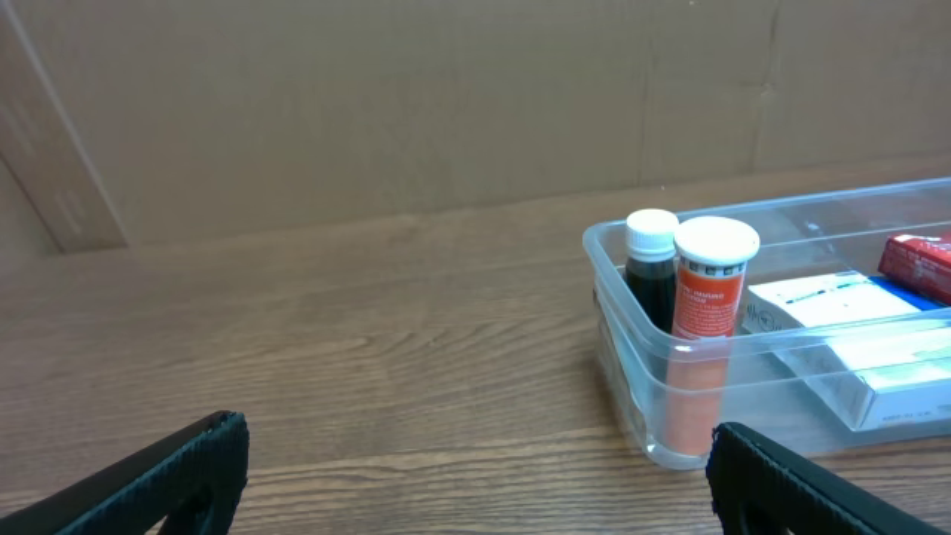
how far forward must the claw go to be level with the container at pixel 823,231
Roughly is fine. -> 242 mm
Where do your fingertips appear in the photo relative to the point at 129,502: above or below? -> above
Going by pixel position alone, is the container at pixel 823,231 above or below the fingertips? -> above
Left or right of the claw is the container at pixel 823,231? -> right
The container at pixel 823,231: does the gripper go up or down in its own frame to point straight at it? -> down
